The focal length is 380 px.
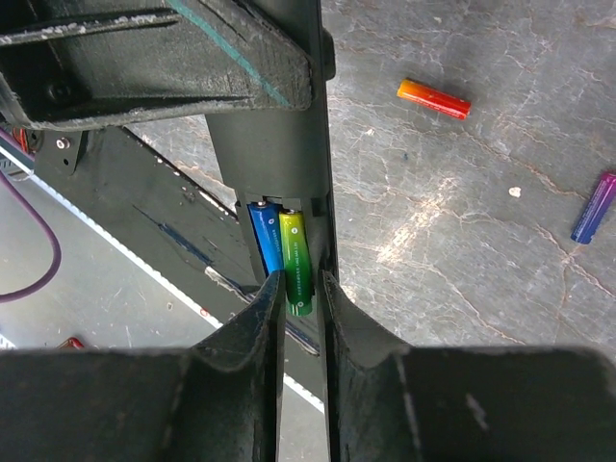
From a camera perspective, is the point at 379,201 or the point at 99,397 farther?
the point at 379,201

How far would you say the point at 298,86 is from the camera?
9.1 cm

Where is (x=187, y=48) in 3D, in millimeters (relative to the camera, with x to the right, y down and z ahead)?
(-30, -45, 93)

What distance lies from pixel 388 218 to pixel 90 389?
0.25 metres

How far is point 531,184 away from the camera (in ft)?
0.74

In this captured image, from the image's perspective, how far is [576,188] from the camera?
0.719 feet

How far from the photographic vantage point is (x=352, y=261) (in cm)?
29.7

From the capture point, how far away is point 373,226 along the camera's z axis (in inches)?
10.91

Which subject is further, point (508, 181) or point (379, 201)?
point (379, 201)

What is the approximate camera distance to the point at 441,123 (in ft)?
0.76

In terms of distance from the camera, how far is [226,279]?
1.150 ft

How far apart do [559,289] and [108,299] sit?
0.44 meters

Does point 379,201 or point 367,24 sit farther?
point 379,201

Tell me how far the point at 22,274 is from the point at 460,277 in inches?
20.77

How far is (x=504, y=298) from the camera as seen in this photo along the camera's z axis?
264 millimetres

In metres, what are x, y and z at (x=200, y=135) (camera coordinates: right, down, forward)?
(-0.084, -0.076, 0.298)

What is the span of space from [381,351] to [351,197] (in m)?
0.21
